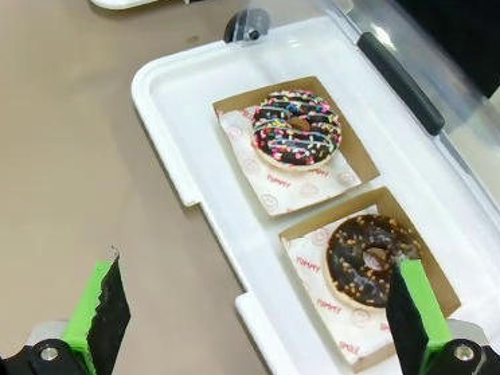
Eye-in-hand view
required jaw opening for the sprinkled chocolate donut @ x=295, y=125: 91 mm
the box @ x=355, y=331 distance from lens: 415 mm
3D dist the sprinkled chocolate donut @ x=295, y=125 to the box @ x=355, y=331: 212 mm
